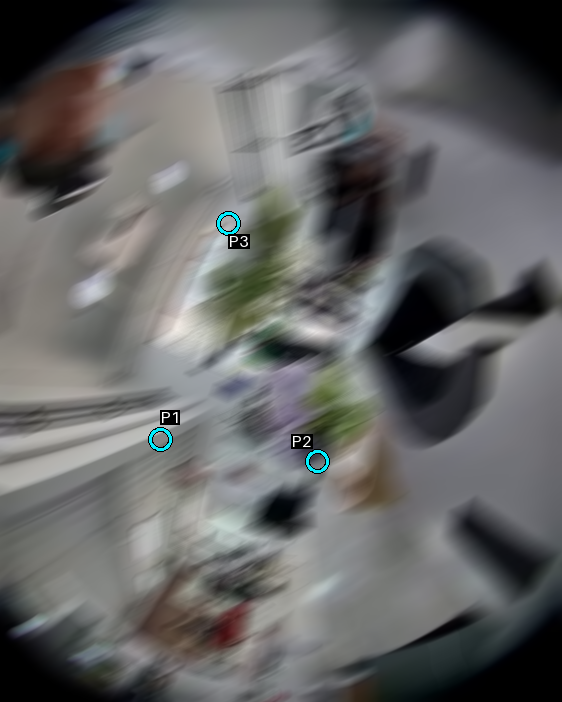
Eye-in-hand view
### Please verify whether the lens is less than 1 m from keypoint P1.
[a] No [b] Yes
[a] No

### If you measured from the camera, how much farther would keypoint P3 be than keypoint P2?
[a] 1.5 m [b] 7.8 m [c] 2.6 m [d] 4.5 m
[a] 1.5 m

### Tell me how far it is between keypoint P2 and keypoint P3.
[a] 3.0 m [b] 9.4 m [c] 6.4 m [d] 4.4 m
[c] 6.4 m

